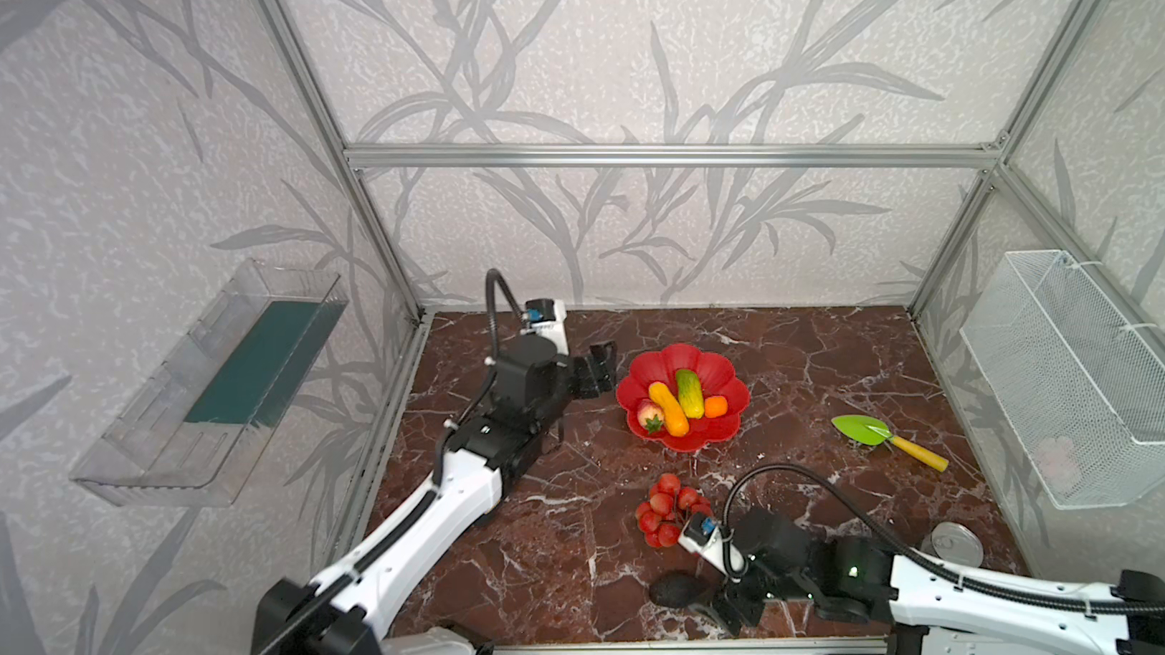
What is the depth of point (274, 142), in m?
0.814
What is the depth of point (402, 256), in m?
1.153
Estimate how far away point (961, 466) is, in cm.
98.5
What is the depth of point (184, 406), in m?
0.653
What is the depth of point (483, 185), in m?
1.032
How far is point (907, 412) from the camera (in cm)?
106.5
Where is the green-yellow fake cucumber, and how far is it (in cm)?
(689, 385), 104.4 cm
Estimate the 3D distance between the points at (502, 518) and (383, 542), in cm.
48.1
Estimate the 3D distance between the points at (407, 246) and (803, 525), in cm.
96.9
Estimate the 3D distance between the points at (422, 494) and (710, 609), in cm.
38.2
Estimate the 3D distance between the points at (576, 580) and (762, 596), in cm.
33.5
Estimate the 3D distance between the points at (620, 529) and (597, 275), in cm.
57.5
